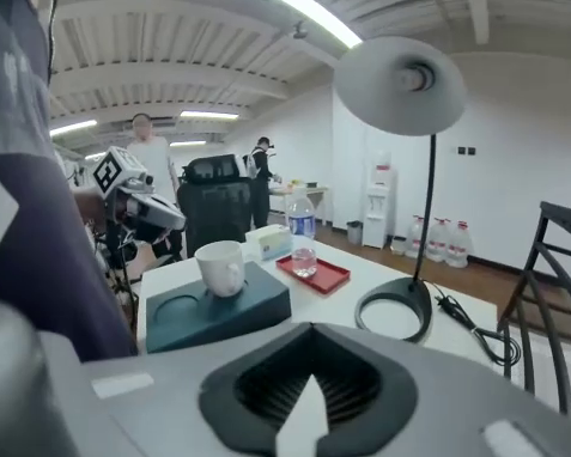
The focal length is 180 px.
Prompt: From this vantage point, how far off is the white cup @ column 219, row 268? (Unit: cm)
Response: It's 28.2 centimetres away.

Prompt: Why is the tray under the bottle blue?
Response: It isn't blue; the tray is red.

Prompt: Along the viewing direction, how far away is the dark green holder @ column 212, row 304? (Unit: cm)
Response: The camera is 28.7 centimetres from the dark green holder @ column 212, row 304.

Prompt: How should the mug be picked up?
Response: Grip it gently and keep it upright.

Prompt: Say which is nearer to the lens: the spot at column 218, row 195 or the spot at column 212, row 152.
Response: It looks like the spot at column 218, row 195 is nearer.

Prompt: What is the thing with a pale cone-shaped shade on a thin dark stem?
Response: A desk lamp.

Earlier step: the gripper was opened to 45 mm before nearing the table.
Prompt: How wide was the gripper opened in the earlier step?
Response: The gripper was opened to 45 mm.

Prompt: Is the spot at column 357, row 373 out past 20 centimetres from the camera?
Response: No

